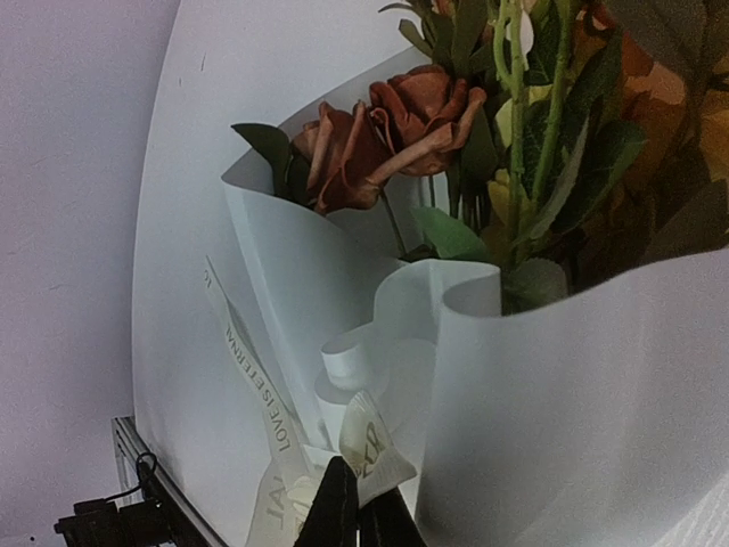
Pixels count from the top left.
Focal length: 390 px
> please estimate depth for the point at (326,318)
(Unit: cm)
12.7 centimeters.
> What is the distance between the camera and the point at (48,218) (cm)?
40.8 centimeters.
> So how far away from us is the point at (59,341) in this picture (cm)?
44.1 centimeters.
